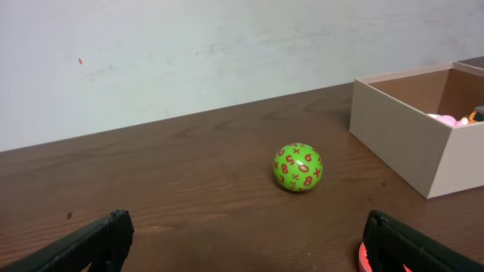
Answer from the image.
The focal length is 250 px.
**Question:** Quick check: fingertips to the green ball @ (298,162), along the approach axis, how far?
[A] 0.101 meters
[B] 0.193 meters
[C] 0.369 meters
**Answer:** [B]

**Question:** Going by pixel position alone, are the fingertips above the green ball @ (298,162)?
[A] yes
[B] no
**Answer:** [B]

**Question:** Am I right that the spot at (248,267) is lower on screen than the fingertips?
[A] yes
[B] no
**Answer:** [A]

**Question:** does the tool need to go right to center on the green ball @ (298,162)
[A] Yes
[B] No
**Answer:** [A]

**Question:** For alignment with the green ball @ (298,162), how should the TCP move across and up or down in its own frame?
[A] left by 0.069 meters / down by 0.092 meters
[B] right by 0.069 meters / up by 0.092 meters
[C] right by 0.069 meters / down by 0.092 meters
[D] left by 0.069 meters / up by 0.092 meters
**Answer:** [C]

